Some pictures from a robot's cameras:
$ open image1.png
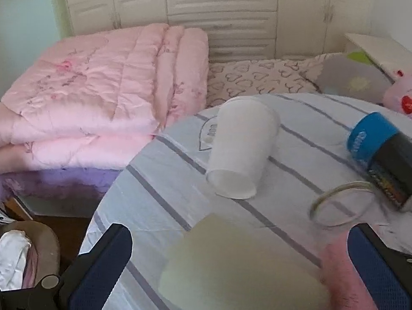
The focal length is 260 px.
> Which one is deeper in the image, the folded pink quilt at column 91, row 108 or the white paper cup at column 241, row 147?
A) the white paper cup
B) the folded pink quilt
B
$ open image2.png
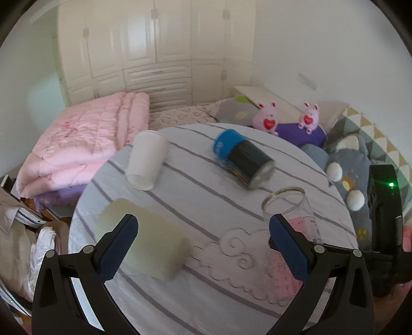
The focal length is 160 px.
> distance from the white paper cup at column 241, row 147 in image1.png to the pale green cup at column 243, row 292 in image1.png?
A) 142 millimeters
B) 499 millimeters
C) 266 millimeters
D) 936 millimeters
A
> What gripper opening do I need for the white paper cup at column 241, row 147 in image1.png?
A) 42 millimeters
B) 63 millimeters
B
